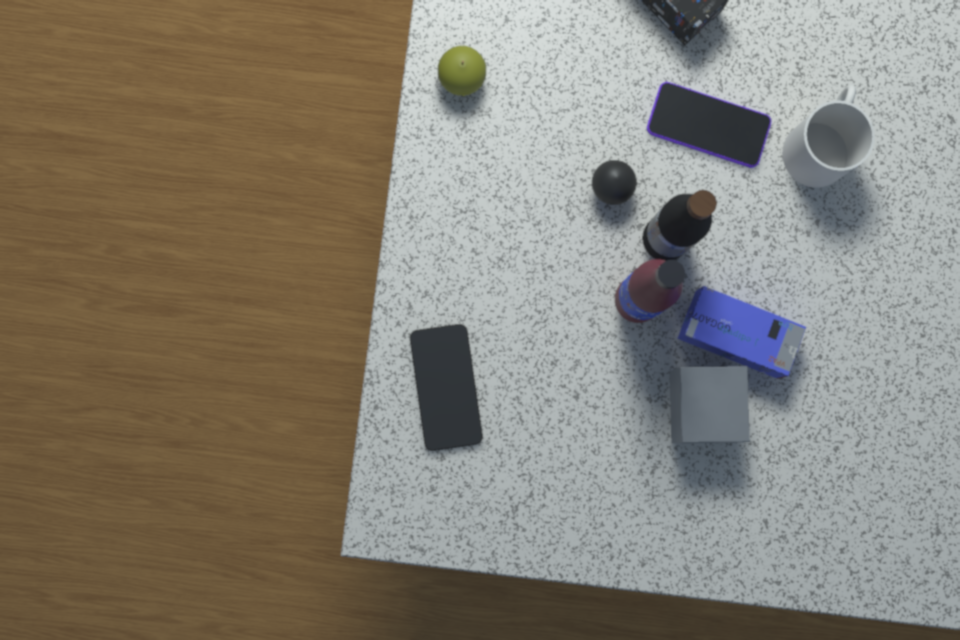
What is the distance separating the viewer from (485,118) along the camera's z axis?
1.70 meters

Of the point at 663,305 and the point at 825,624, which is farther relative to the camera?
the point at 825,624

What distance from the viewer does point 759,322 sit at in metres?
1.63

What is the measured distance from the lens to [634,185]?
1.65m

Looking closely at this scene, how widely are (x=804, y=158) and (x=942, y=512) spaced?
18.75 inches

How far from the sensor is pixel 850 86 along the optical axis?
1.64m

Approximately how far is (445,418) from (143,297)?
892 mm

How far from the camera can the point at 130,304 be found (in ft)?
7.64

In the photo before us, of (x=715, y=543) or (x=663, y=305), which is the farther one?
(x=715, y=543)

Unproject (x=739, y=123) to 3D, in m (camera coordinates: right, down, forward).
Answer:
(0.332, -0.251, 1.701)

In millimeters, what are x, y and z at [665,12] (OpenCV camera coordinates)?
(235, -389, 1686)

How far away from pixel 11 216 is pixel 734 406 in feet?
4.52

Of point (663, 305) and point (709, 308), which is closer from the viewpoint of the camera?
point (663, 305)

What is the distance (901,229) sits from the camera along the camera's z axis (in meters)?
1.70

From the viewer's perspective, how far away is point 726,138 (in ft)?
5.57

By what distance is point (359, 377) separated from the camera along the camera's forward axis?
233.2 cm

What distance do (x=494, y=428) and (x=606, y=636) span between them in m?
0.79
